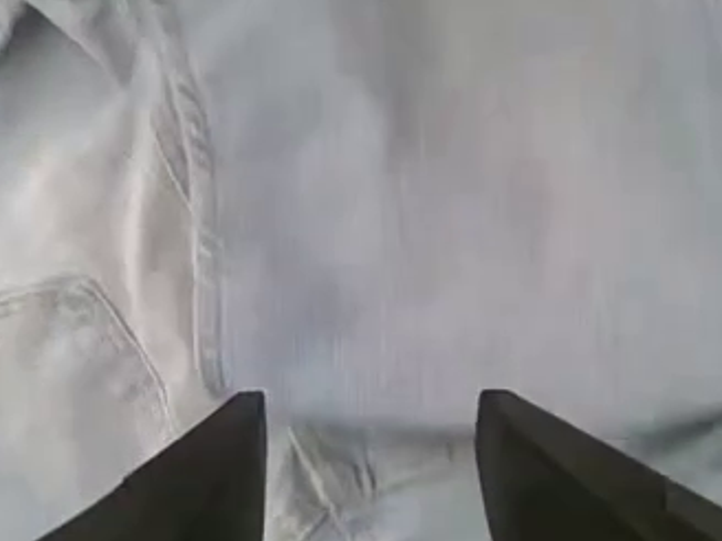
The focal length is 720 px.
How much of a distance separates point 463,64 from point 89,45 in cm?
18.5

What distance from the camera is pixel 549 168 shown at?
27.6cm

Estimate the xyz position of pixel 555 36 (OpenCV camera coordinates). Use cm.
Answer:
(7.4, -9.0, 28.6)

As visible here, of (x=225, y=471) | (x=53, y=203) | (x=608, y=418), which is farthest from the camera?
(x=53, y=203)

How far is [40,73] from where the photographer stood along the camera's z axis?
0.35m

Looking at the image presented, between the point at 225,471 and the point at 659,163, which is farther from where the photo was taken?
the point at 659,163

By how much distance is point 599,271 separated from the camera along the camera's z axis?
0.862 ft

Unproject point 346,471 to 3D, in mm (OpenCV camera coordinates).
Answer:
(-6, 80, 278)

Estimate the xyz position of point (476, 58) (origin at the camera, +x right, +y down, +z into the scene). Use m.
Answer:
(0.045, -0.084, 0.291)

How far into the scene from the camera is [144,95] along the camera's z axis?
1.112 ft

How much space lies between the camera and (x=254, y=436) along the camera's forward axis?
0.287 feet

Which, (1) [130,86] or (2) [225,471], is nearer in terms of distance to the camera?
(2) [225,471]

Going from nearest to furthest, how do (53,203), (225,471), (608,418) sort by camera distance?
(225,471), (608,418), (53,203)

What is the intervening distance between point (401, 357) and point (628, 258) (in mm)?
90

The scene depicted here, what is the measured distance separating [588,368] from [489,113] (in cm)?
10.5

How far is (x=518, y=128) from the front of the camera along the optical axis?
0.926 ft

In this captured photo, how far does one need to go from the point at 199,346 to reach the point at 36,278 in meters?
0.10

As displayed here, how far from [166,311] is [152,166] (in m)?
0.07

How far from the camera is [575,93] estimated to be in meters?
0.28

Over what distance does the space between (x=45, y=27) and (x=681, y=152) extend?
30.0cm

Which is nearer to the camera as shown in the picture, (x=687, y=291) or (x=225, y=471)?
(x=225, y=471)

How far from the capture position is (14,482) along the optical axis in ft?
1.12

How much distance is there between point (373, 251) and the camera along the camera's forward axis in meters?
0.29
